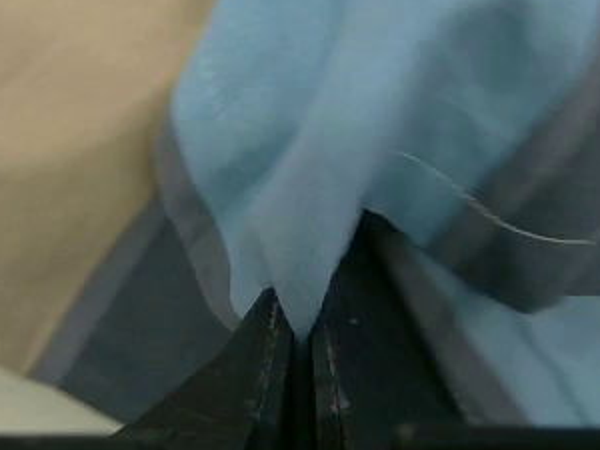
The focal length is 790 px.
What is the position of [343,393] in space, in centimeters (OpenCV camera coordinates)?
(0.5, 2.0, 9.3)

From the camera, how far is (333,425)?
0.294 feet

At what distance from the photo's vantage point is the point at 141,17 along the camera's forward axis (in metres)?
0.178

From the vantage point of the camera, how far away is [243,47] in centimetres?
15.2

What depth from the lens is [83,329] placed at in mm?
183

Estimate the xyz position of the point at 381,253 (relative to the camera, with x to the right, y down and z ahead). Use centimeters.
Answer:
(1.8, 0.6, 17.5)

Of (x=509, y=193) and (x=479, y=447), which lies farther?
(x=509, y=193)

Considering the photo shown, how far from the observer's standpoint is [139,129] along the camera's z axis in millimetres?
173

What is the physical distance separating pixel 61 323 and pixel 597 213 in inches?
4.83

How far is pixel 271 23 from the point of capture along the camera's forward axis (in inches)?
5.94

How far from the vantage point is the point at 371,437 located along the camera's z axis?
3.14 inches

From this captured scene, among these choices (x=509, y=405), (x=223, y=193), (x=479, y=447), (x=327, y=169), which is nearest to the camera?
(x=479, y=447)

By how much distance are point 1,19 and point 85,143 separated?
39 millimetres

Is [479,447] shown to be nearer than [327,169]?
Yes

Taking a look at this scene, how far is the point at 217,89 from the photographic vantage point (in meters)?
0.153

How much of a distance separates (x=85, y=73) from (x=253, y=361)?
9.5cm

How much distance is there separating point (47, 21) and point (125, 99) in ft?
0.092

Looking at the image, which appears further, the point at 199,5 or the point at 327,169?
the point at 199,5

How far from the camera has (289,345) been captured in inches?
4.52

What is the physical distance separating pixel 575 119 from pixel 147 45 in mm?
94

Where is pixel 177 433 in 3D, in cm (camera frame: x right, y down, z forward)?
(-1.3, 2.1, 8.1)

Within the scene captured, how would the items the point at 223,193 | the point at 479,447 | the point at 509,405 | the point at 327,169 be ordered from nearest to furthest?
the point at 479,447 → the point at 327,169 → the point at 223,193 → the point at 509,405

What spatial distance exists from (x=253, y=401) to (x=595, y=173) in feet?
0.344
